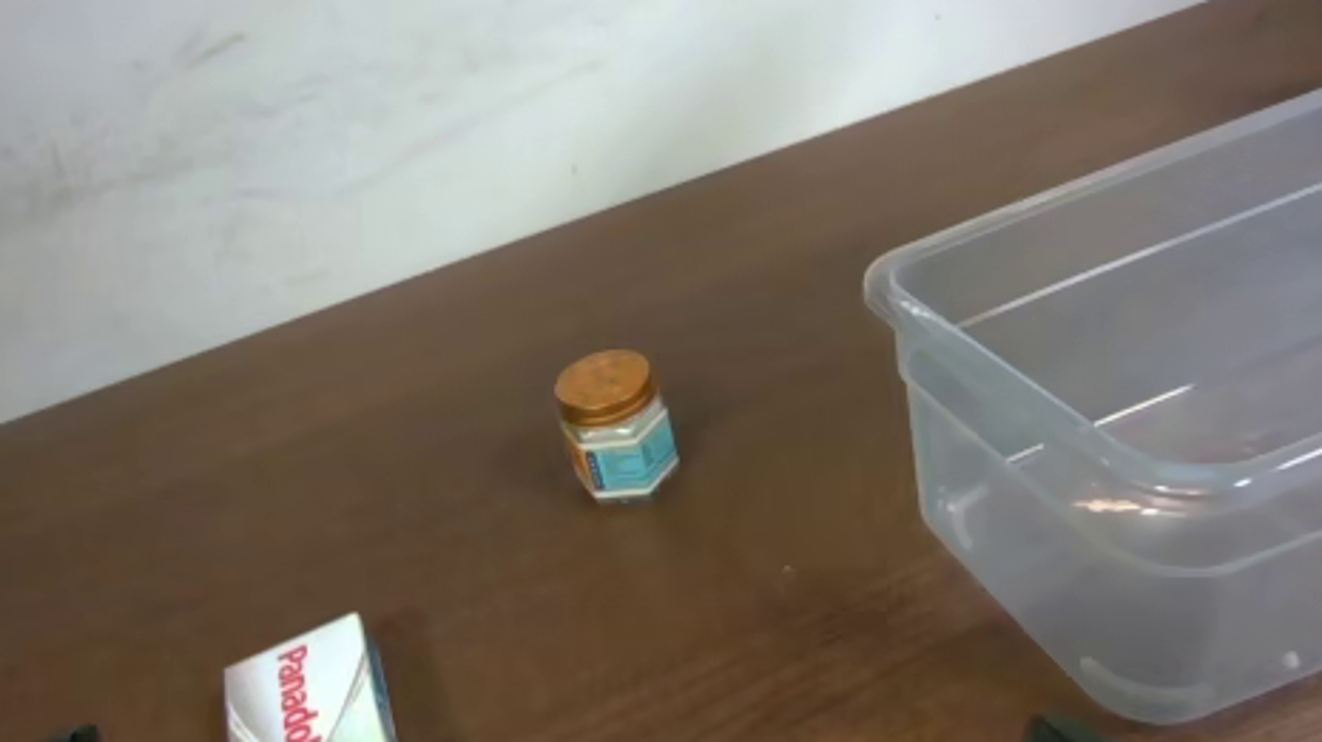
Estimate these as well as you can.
the small gold-lidded jar seen at [609, 402] width (real) = 4.1 centimetres.
the small gold-lidded jar seen at [609, 402] measured length = 6.2 centimetres.
